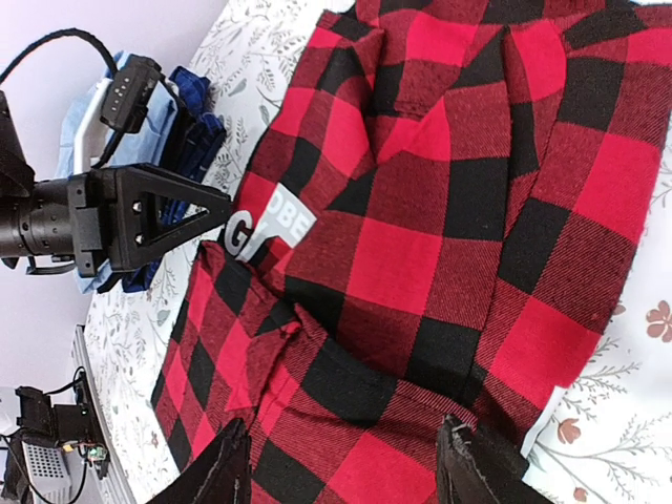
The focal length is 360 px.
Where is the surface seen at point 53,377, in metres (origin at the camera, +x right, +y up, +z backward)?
(-0.636, -0.284, -0.588)

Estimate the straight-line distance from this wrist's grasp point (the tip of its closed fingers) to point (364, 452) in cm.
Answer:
5.4

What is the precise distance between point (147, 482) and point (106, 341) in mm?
226

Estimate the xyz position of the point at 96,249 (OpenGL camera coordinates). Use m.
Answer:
(-0.146, 0.000, -0.182)

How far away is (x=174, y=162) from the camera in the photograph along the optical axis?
1.039 feet

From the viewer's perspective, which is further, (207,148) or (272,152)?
(207,148)

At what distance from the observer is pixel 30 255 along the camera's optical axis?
0.195m

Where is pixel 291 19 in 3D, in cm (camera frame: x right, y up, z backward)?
(-4.8, 23.8, -31.6)

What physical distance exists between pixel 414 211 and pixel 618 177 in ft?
0.314

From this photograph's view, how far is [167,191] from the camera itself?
207 millimetres

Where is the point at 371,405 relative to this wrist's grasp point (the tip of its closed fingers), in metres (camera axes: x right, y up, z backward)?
(0.013, -0.014, -0.049)

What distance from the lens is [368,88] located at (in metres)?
0.206

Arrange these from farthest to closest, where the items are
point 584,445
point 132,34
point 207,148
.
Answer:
point 132,34 → point 207,148 → point 584,445

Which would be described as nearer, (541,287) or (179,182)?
(541,287)

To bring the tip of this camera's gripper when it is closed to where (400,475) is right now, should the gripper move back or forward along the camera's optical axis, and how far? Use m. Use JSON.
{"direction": "forward", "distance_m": 0.032}

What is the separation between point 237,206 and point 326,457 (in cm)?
19.2

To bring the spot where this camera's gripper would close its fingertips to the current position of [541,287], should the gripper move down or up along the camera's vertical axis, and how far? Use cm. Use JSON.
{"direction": "up", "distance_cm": 3.8}

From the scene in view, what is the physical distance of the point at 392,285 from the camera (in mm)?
164

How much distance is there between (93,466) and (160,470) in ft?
0.977

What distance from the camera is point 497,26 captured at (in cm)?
15.9

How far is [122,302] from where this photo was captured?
0.424 meters

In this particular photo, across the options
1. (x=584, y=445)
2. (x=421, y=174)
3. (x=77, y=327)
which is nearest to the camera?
(x=584, y=445)

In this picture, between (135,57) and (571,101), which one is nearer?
(571,101)

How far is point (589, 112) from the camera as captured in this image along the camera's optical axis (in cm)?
11.8

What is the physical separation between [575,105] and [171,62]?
60.2cm

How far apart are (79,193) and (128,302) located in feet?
0.932

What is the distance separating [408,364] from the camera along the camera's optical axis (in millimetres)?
152
